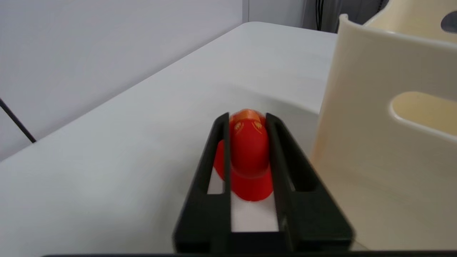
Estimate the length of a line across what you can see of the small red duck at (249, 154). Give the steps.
Actual size ≈ 5.4 cm
Endpoints: (246, 108), (253, 201)
Apparent size = sqrt((253 - 246)^2 + (201 - 108)^2) = 93 px
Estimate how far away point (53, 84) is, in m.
0.233
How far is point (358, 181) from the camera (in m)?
0.118
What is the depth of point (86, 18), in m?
0.238
